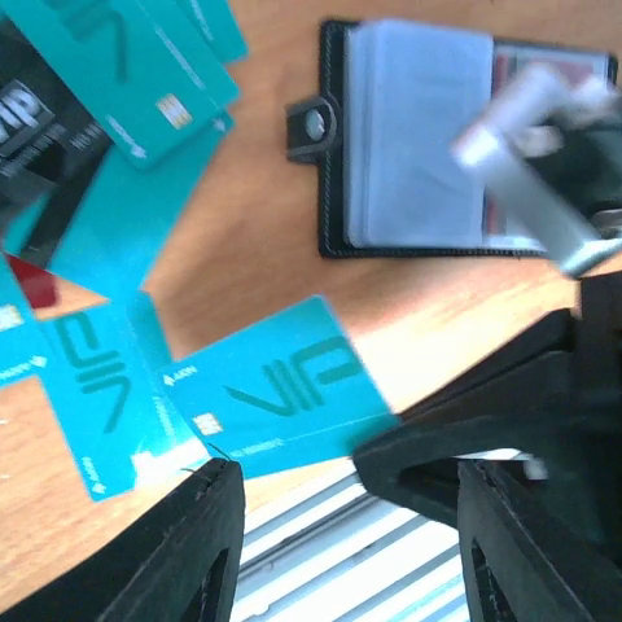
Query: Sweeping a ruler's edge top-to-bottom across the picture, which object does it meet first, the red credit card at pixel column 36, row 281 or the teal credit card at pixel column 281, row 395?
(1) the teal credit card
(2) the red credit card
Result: 2
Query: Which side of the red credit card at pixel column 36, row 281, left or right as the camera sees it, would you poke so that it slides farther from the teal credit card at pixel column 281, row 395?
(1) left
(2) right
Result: 2
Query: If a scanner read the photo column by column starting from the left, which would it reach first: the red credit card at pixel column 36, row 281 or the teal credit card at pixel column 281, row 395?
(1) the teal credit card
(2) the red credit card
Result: 2
